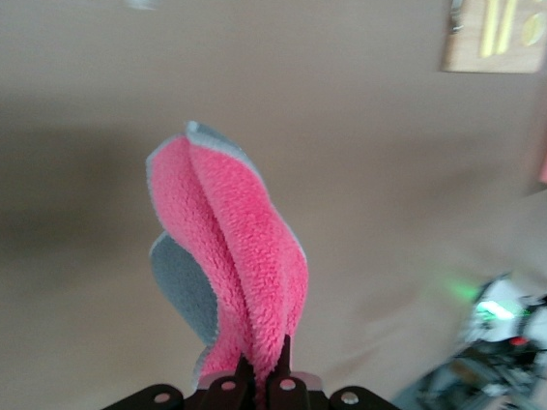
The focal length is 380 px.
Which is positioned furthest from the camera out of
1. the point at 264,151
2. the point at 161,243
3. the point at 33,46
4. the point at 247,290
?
the point at 264,151

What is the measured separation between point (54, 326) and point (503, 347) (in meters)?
1.239

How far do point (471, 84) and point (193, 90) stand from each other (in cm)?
55.7

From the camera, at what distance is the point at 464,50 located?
25.49 inches

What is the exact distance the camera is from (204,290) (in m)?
0.193

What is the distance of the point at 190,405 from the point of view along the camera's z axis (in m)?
0.112

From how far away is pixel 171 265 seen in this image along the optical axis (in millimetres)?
203

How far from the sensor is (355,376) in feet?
2.836

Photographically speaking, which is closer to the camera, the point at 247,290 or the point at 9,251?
the point at 247,290

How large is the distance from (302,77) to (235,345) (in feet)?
1.376

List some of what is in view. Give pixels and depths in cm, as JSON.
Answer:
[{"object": "cutting board", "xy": [495, 26], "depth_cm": 66.6}]

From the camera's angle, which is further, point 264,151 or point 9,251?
point 264,151

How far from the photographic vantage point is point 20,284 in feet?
1.291

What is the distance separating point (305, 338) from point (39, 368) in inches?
16.92

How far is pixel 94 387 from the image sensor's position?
0.485 metres

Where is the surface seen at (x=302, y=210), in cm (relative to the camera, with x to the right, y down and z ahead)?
(4.6, 0.8, 57.8)

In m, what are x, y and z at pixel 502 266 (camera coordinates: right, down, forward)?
(0.727, 0.195, 1.147)

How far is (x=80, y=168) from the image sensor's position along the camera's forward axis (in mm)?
387
